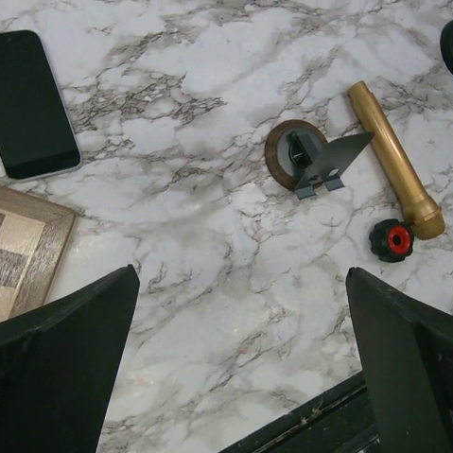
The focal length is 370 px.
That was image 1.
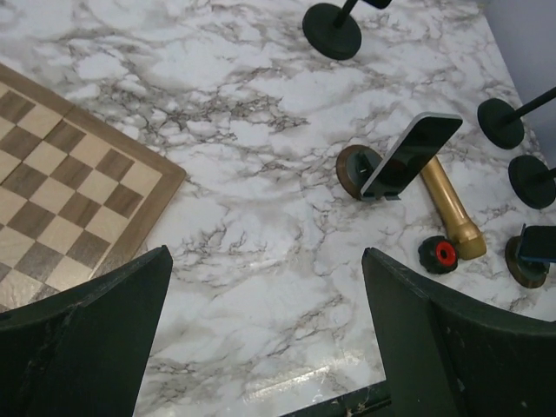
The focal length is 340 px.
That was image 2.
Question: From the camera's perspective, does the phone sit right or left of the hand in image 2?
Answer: right

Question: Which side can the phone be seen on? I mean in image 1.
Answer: left

